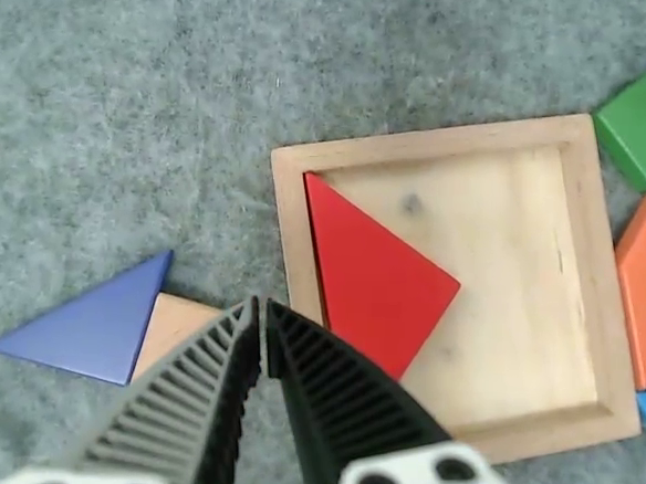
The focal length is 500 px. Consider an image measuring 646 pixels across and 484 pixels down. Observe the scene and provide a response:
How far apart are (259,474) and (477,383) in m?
0.076

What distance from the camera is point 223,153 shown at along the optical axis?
0.160 m

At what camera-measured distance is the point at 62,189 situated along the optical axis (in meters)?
0.154

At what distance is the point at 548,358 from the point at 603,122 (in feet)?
0.257

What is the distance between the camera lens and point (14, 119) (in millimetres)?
152

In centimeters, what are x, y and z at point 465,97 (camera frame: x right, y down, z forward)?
(4.7, -4.8, 16.9)

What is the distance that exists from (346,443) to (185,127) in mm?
113

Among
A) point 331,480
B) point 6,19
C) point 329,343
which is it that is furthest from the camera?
point 6,19

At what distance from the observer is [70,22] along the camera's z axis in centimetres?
15.4

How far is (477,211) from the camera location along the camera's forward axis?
0.166 meters

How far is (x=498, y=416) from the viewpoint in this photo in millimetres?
168

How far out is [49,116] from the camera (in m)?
0.153

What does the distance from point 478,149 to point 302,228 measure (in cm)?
6.1

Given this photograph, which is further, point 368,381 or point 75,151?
point 75,151

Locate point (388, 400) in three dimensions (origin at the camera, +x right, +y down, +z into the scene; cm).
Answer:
(1.2, 2.9, 9.2)

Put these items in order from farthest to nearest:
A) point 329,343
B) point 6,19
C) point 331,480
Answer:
point 6,19, point 329,343, point 331,480

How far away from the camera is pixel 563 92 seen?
172mm

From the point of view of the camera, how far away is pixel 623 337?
6.45 inches

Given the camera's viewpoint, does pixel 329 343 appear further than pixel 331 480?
Yes

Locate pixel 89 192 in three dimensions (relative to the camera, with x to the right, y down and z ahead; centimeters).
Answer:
(-7.3, -1.5, 15.5)

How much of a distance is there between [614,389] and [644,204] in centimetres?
6.0

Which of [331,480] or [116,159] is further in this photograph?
[116,159]

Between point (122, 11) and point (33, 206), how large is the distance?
6.7 centimetres
